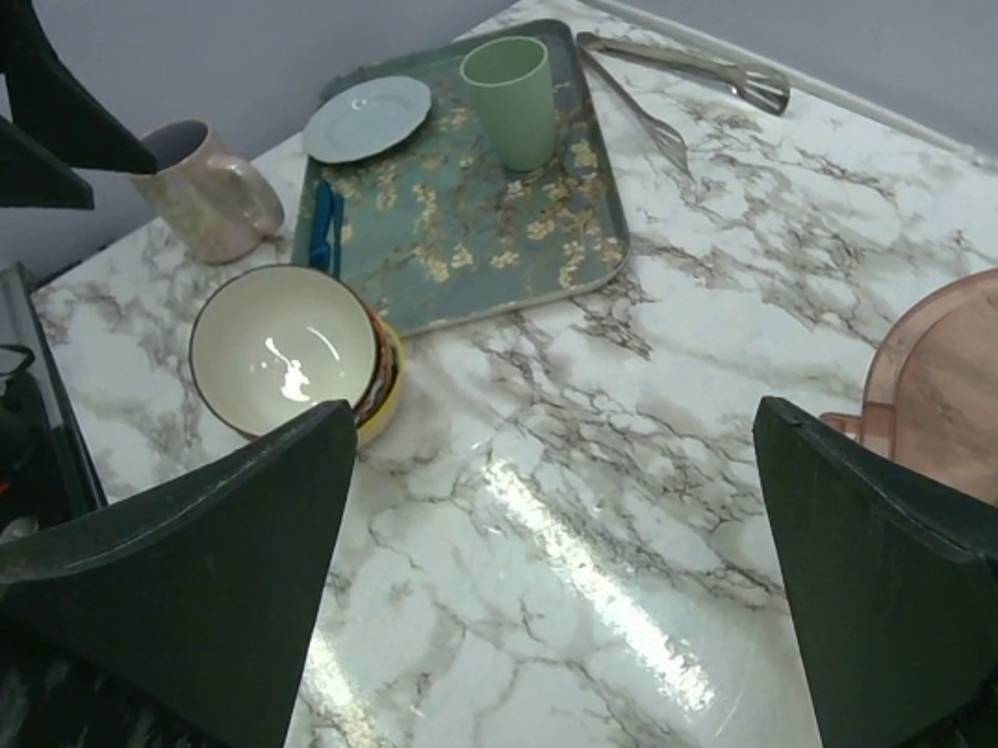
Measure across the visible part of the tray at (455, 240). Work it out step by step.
True span ≈ 30.9 cm
Edge pixels: (298, 222), (604, 145)
Span in pixels = sqrt((604 - 298)^2 + (222 - 145)^2) = 316 px
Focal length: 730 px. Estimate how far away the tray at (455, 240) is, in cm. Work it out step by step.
Distance from the camera = focal length * true span / span in pixels = 730 * 30.9 / 316 = 71.4 cm
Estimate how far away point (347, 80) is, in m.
0.87
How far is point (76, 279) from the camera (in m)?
0.75
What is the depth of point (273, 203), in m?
0.68
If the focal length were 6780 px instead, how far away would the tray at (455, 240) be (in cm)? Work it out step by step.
Distance from the camera = focal length * true span / span in pixels = 6780 * 30.9 / 316 = 663.0 cm
